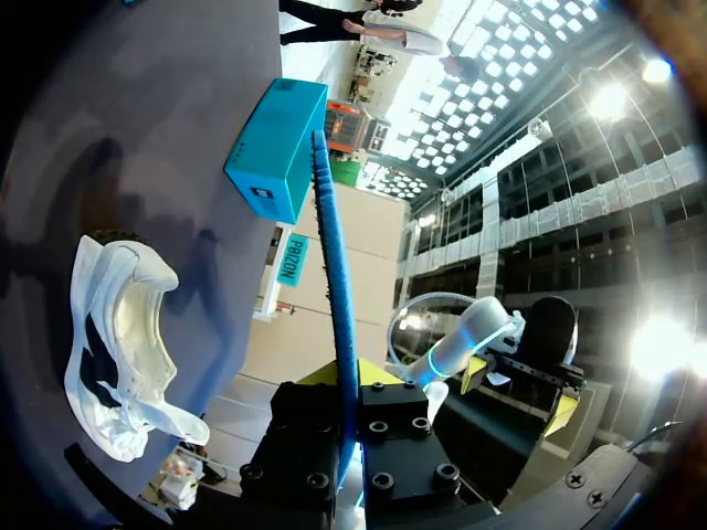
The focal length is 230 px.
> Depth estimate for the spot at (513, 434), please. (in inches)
111.4 in
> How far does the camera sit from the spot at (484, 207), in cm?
496.1 cm
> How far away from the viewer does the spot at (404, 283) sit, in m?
7.310 m
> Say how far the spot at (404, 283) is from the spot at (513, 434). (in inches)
214.6 in
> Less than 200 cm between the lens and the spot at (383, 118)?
no
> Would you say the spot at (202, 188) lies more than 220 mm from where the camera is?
yes
